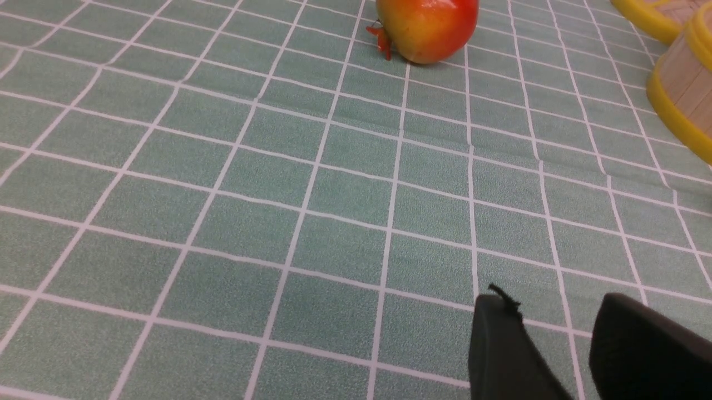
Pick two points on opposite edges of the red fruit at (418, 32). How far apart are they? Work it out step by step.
True size ≈ 8.0 cm
Endpoints: (369, 32), (473, 32)
Size in the image = 473 − 369 = 104 px
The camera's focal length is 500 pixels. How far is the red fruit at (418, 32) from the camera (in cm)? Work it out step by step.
Depth = focal length × true size / size in the image = 500 × 8.0 / 104 = 38.5 cm
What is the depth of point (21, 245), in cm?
22.5
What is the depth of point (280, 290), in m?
0.235
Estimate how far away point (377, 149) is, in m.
0.319
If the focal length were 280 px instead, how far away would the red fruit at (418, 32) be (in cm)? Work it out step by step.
Depth = focal length × true size / size in the image = 280 × 8.0 / 104 = 21.5 cm
